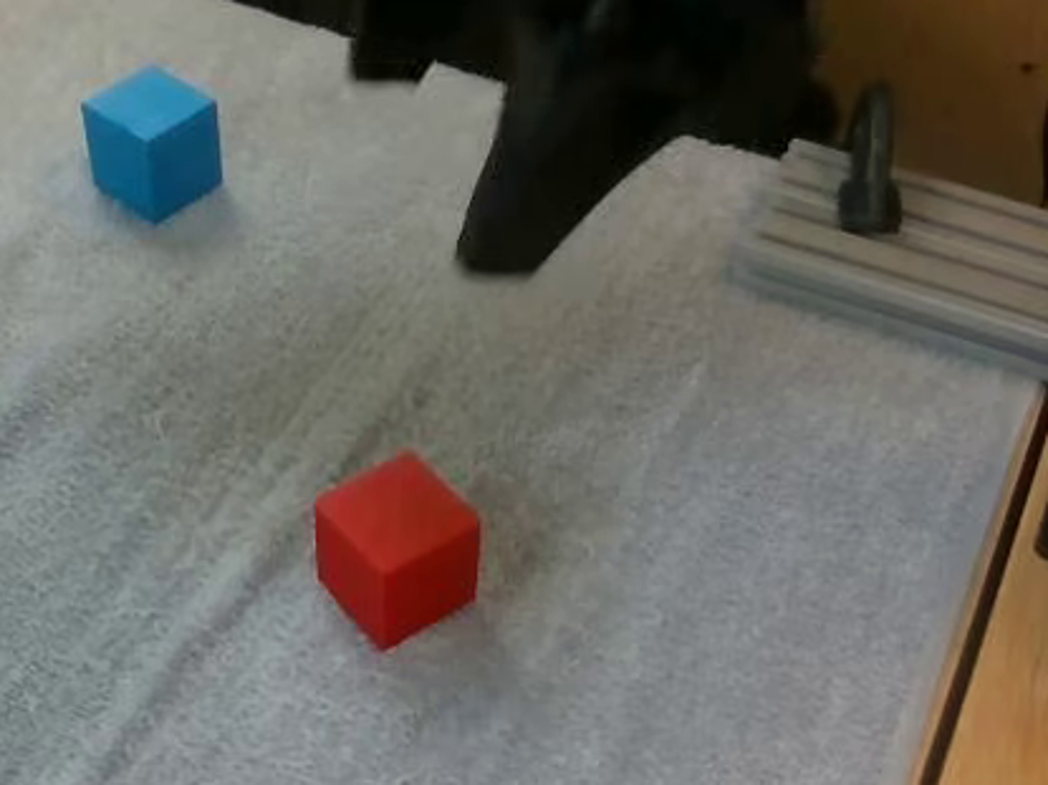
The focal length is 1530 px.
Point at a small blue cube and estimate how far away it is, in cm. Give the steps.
Position in the image: (152, 142)
Opposite edges: (123, 79), (186, 205)
Span in pixels = sqrt((186 - 123)^2 + (205 - 79)^2) = 141 px
Physical span: about 6.1 cm
Distance from the camera = focal length * physical span / span in pixels = 1530 * 6.1 / 141 = 66.2 cm
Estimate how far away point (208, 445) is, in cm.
57.8
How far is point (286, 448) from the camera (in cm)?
57.5
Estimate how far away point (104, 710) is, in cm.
50.0
